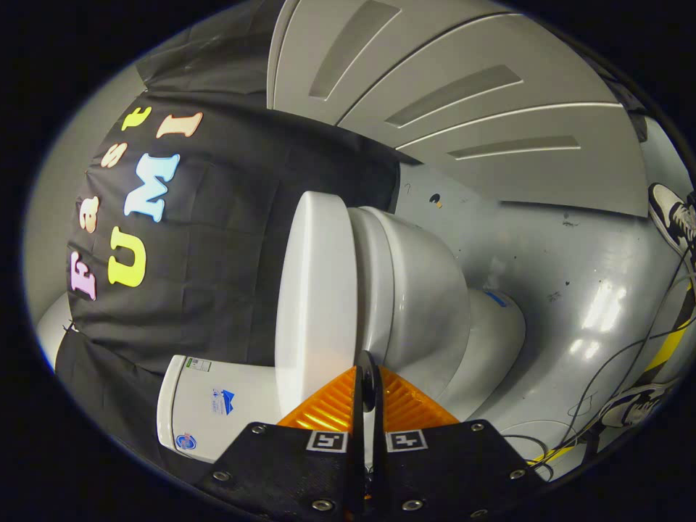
(1) Tell me: the scuffed floor at (569,262) or the point at (497,129), which is nearer the camera?
Solution: point at (497,129)
(2) What depth would a depth sensor at the camera report for the point at (438,203)? [cm] Just the number.
Solution: 86.9
